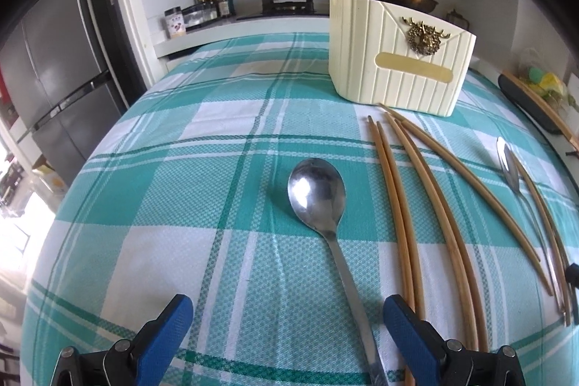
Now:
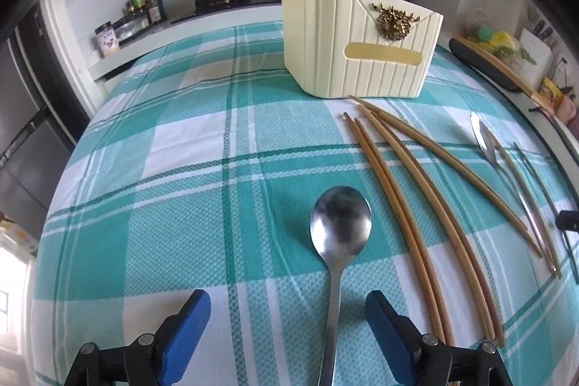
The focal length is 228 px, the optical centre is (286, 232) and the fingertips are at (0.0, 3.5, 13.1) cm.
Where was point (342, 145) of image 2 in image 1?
[357, 140]
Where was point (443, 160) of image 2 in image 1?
[459, 172]
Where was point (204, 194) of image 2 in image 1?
[224, 158]
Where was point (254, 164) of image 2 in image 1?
[273, 142]
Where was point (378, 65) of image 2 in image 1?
[408, 77]
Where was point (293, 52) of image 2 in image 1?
[334, 59]
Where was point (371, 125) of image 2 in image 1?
[392, 130]
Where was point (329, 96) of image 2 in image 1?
[359, 101]
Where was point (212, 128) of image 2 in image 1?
[248, 111]
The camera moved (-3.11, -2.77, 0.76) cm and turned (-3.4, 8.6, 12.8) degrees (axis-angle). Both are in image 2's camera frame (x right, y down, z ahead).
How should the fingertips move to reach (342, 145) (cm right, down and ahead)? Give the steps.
Match in image 1: (357, 140)
Lens distortion: small
With the camera's turn undone = (357, 140) rotated by (3.4, -8.6, -12.8) degrees = (299, 117)
Disparity in x = 299 - 342 = -43 px
Pixels from centre = 299 - 286 = 13 px
Depth = (focal length × move right - pixels from centre × move ahead) / disparity = (228 × (-3.11) - 13 × 0.76) / (-43) = (-709.08 - 9.88) / (-43) = -718.96 / (-43) = 16.7 cm
Right of the camera ≈ 4.4 cm
Down from the camera ≈ -6.9 cm
From the fingertips = (right, down, depth) - fingertips = (4.4, -6.9, 16.7) - (0.0, 3.5, 13.1) = (4.4, -10.4, 3.6) cm
Is that point where the fingertips would close? no
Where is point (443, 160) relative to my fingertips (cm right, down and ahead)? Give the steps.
Match in image 1: (459, 172)
Lens distortion: noticeable, but triangulation still works here
With the camera's turn undone = (459, 172) rotated by (3.4, -8.6, -12.8) degrees = (396, 133)
Disparity in x = 396 - 443 = -47 px
Pixels from centre = 396 - 286 = 110 px
Depth = (focal length × move right - pixels from centre × move ahead) / disparity = (228 × (-3.11) - 110 × 0.76) / (-47) = (-709.08 - 83.6) / (-47) = -792.68 / (-47) = 16.9 cm
Right of the camera ≈ 14.8 cm
Down from the camera ≈ -6.8 cm
From the fingertips = (right, down, depth) - fingertips = (14.8, -6.8, 16.9) - (0.0, 3.5, 13.1) = (14.8, -10.3, 3.8) cm
Is that point where the fingertips would close? no
